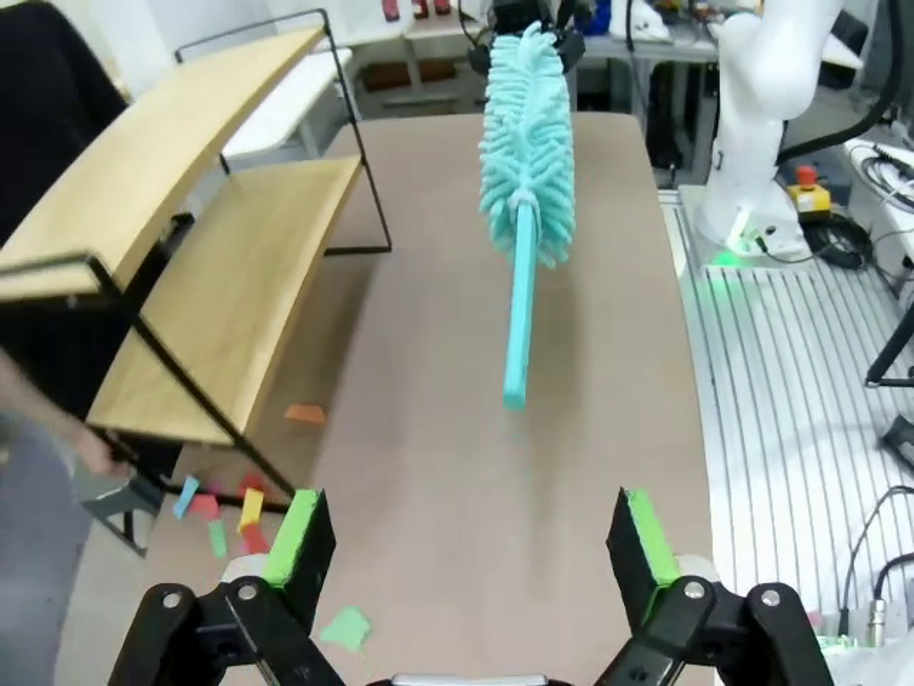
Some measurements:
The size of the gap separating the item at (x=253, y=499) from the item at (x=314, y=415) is 98mm.
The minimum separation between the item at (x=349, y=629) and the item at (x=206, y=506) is 181mm.
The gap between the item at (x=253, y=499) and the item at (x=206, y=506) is 31mm.
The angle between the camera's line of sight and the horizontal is 51 deg.
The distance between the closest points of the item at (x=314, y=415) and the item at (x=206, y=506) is 127mm.
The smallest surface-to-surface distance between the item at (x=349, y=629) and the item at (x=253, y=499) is 139mm.
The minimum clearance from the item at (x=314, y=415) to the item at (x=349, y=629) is 212mm.
